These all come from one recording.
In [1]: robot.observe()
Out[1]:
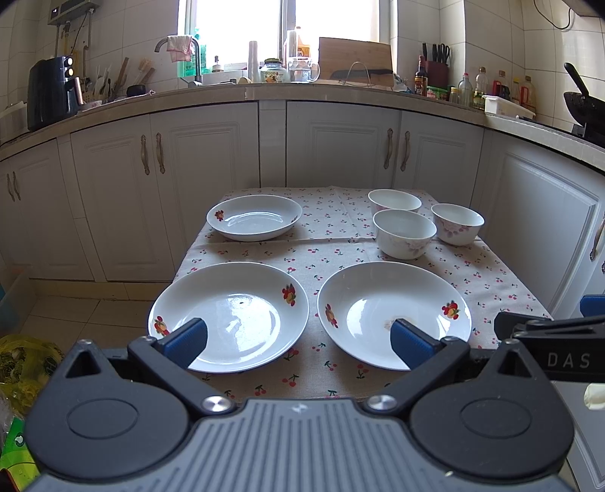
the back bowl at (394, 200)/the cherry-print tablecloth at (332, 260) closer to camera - The cherry-print tablecloth.
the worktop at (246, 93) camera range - 72.6 cm.
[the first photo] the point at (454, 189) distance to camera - 97.5 cm.
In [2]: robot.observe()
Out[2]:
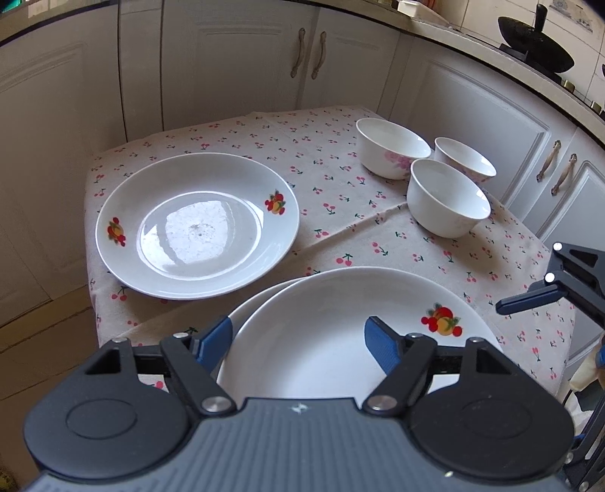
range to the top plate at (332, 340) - 17.1 cm.
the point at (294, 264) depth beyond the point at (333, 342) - 7.2 cm.
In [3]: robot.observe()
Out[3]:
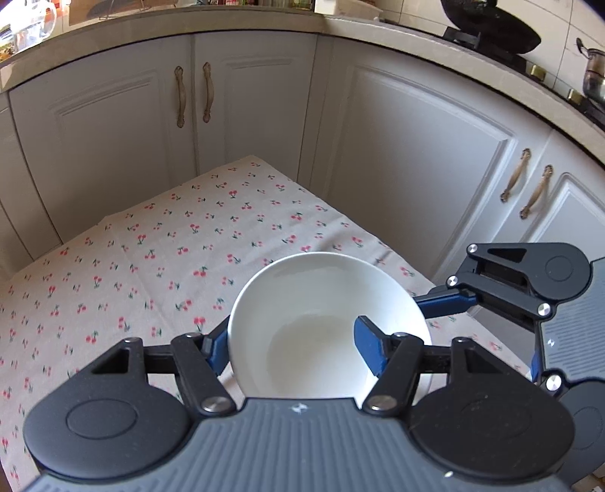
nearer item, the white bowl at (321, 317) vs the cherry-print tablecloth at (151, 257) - The white bowl.
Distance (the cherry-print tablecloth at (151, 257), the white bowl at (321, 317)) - 24.3 cm.
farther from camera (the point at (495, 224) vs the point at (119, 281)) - The point at (495, 224).
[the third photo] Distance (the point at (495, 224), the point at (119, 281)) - 73.3 cm.
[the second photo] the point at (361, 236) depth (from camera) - 28.0 cm.
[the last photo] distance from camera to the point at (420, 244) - 75.3 cm.
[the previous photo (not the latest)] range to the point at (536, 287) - 14.8 cm.
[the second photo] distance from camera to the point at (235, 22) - 43.9 cm.
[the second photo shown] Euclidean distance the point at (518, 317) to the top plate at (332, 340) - 22.8 cm.
